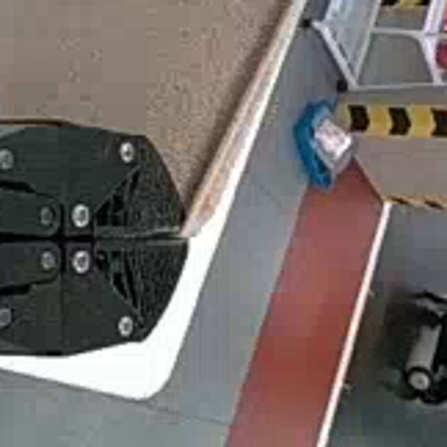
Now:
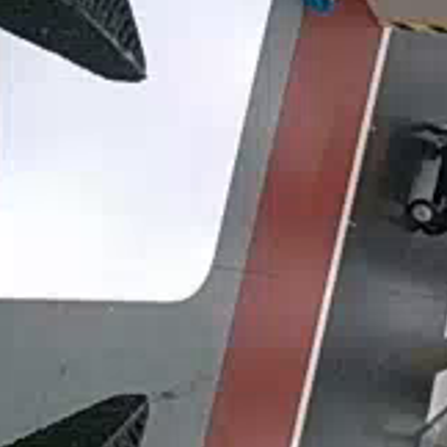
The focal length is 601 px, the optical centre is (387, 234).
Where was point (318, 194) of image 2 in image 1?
[312, 356]
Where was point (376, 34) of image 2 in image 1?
[378, 209]
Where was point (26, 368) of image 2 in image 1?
out of view
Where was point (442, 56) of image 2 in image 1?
[444, 231]
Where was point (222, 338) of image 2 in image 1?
out of view
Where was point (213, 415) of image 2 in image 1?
out of view
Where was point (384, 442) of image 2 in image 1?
out of view
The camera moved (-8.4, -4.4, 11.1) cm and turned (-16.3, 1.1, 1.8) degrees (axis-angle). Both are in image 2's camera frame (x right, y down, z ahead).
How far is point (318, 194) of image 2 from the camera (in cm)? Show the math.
In image 1: (312, 356)
Lens distortion: small
Corrected for the turn = (312, 356) rotated by (16.3, -1.1, -1.8) degrees = (303, 186)
Parallax in x = 303 - 318 = -15 px
Pixels from centre = 303 - 387 = -84 px
Depth = (focal length · move right - pixels from centre · move ahead) / parallax = (601 · (-8.4) - (-84) · 11.1) / (-15) = (-5048.4 - (-932.4)) / (-15) = -4116 / (-15) = 274.4 cm
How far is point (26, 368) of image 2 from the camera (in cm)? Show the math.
In image 1: out of view, so can't triangulate
Estimated depth ≈ 130.9 cm
